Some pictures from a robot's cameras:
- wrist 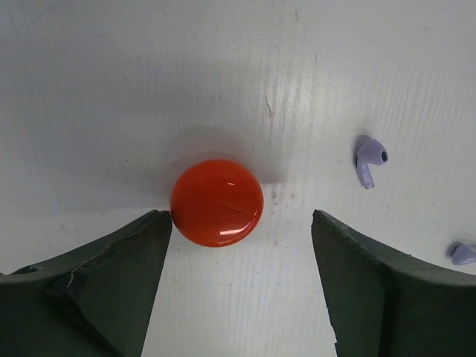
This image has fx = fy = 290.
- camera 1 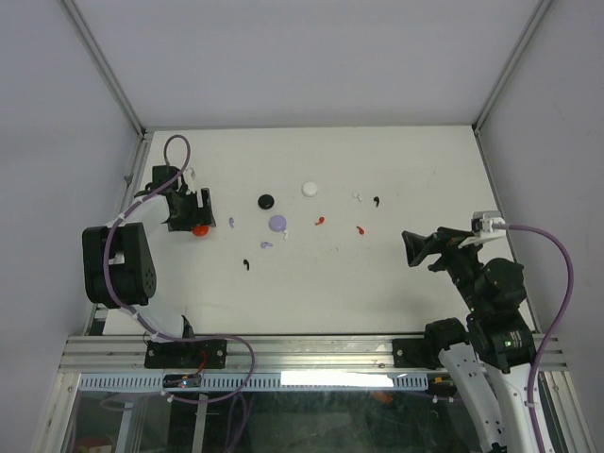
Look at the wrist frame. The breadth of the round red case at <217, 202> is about 0.048 m.
